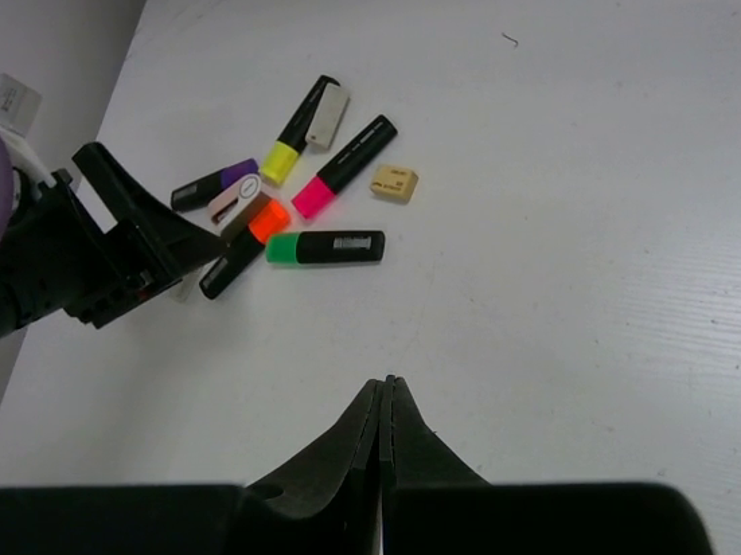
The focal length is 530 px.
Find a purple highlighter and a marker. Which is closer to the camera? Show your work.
Purple highlighter: pixel (198, 192), depth ≈ 50.3 cm
Marker: pixel (330, 182), depth ≈ 43.2 cm
Compare the depths: 43.2 < 50.3
Answer: marker
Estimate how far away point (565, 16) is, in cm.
39.1
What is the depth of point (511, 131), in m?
0.39
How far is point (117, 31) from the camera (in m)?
0.70
